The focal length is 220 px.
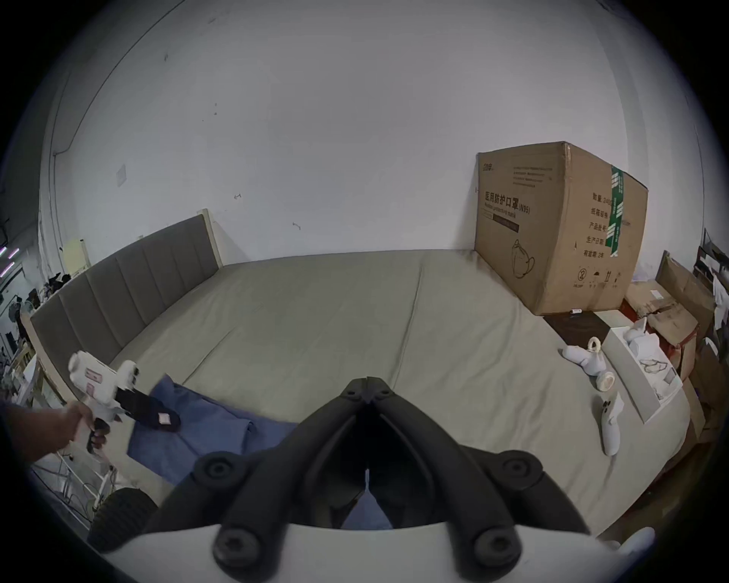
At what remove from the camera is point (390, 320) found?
56.5 cm

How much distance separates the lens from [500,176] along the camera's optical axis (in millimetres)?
658

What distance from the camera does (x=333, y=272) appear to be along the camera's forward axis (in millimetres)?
885

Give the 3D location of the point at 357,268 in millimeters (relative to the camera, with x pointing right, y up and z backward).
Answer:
(-27, 96, -897)

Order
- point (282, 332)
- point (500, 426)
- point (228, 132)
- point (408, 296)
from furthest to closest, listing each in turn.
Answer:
point (228, 132), point (408, 296), point (282, 332), point (500, 426)

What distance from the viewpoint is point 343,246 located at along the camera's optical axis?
1.109m

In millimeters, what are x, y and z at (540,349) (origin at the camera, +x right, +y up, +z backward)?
(429, -141, -397)

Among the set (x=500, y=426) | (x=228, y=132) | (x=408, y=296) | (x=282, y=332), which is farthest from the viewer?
(x=228, y=132)

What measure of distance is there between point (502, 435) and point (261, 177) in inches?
52.63

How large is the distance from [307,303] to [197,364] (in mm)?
389

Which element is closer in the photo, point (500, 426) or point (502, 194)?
point (500, 426)

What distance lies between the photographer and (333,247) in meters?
1.116

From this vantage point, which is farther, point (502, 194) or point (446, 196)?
point (446, 196)

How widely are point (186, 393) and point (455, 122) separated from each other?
138.8 cm

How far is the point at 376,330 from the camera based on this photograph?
1.752ft

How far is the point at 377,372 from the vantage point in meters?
0.415

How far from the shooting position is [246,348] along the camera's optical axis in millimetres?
498

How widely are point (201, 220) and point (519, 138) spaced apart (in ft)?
5.941

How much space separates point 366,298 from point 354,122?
0.815 m

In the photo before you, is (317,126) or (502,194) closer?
(502,194)

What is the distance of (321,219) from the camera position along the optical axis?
1.049 metres

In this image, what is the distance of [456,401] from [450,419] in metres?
0.041

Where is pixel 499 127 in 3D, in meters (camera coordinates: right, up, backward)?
(0.662, 0.805, -0.714)
